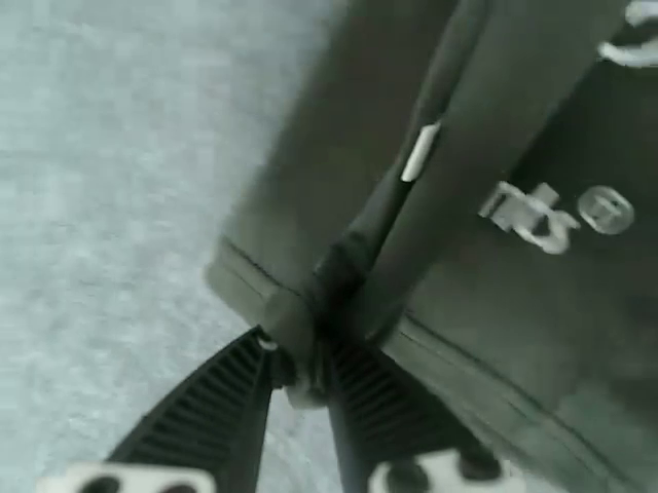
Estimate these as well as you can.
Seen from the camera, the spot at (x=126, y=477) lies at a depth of 7.3 cm.
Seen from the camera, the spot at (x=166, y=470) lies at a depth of 7.5 cm.
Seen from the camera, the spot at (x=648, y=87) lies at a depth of 12.7 cm.
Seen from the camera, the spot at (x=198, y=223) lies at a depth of 19.8 cm.
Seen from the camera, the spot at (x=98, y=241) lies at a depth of 21.7 cm.
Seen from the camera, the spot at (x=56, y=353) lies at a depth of 23.8 cm.
